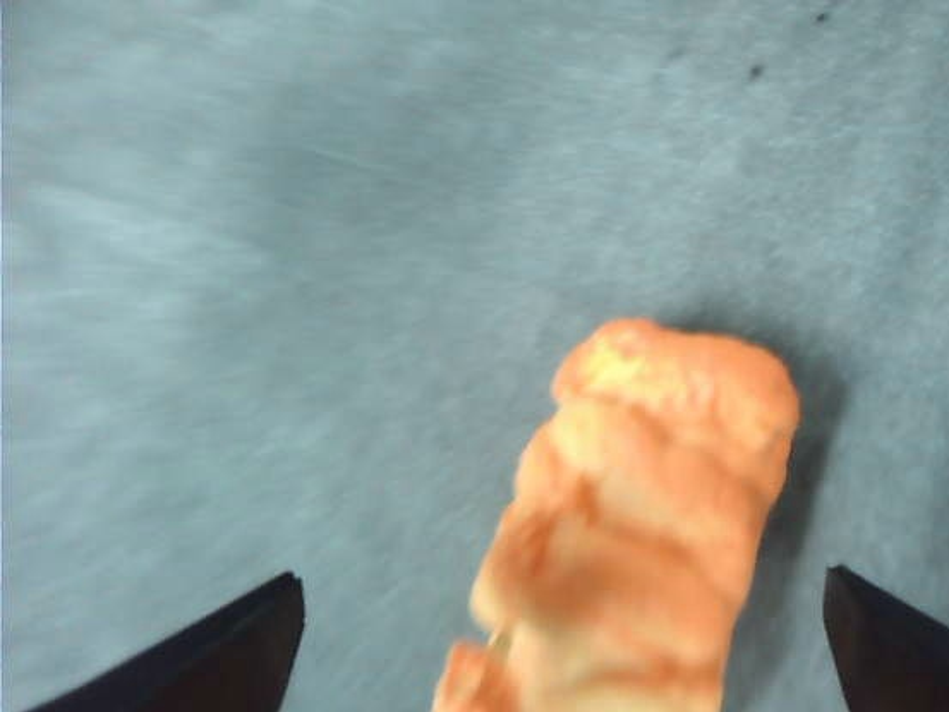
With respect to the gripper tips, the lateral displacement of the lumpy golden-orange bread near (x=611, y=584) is 9mm to the right.
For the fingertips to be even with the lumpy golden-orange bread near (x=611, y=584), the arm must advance 29mm.
